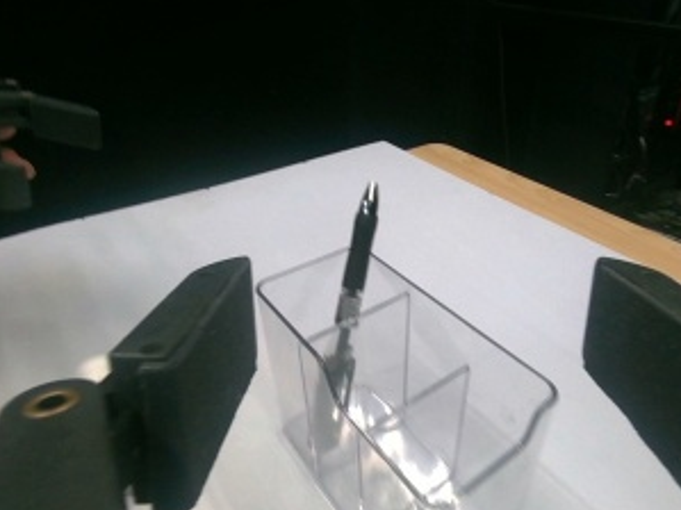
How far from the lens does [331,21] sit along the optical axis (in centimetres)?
112.2

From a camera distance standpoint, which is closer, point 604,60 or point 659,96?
point 604,60

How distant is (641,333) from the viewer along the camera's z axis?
0.259ft

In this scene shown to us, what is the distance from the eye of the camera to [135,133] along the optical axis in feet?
2.95

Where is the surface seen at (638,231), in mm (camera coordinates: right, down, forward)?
(311, -25, 496)

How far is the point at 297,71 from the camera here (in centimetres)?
109.7

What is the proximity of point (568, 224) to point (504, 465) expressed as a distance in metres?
0.41

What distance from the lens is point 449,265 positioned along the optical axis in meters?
0.43

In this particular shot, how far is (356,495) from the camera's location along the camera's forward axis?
8.10 inches

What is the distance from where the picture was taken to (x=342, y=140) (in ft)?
4.12

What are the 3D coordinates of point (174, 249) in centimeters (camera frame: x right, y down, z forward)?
(-15.2, -0.5, 46.4)

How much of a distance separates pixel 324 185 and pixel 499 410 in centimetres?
40.8

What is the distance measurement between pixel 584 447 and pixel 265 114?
95.0 cm

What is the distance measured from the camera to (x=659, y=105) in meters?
1.85

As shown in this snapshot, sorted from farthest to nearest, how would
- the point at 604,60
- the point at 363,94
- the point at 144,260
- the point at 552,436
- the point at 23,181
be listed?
the point at 604,60 > the point at 363,94 > the point at 144,260 > the point at 552,436 > the point at 23,181

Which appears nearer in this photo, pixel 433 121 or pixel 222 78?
pixel 222 78

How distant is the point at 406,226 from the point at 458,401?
11.23 inches
